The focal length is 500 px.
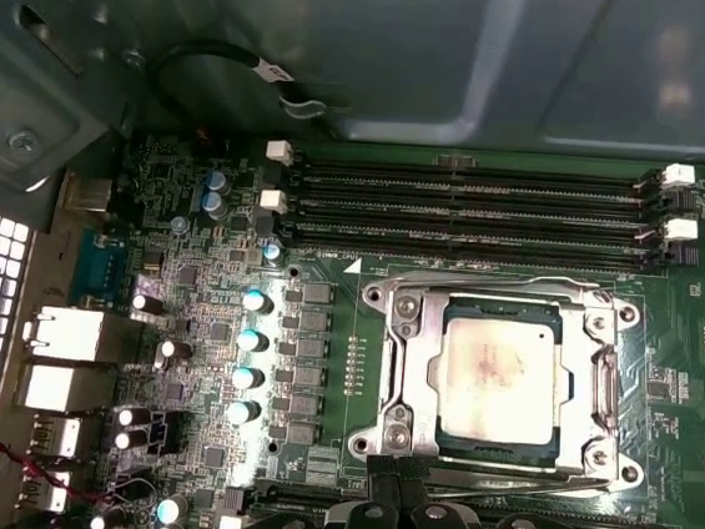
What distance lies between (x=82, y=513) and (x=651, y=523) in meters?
0.200

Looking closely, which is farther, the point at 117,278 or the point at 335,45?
the point at 117,278

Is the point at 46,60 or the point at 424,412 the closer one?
the point at 46,60

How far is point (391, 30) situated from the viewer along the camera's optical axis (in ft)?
0.478

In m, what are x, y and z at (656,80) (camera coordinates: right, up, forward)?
(0.093, 0.056, 0.149)

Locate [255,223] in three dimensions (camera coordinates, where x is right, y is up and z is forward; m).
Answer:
(-0.039, 0.016, 0.199)

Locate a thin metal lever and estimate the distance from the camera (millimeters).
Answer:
[537,492], 168 millimeters

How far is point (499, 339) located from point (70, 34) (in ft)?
0.539

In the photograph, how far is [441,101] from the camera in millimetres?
179

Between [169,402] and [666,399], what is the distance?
184 mm

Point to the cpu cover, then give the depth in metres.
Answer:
(411,358), 0.178 metres

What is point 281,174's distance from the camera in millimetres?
184

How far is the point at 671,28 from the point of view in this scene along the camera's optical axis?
0.419ft

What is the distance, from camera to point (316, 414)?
0.178 m

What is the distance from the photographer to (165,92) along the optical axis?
173 mm

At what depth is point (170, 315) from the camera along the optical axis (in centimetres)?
19.5

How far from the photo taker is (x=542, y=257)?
7.32 inches

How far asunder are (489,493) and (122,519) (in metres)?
0.133

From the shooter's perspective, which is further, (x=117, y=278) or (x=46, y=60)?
(x=117, y=278)
